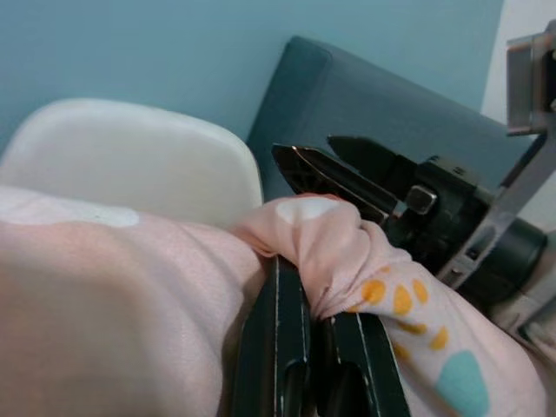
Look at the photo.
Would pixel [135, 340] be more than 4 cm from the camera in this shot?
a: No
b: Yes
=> b
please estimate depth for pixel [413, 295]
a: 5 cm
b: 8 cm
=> b
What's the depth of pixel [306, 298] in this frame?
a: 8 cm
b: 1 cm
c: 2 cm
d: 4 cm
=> a
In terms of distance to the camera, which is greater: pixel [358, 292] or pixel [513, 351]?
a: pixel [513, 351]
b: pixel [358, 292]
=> a
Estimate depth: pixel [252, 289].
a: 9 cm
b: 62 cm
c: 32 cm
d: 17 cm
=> a
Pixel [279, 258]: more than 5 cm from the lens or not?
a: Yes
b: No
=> a
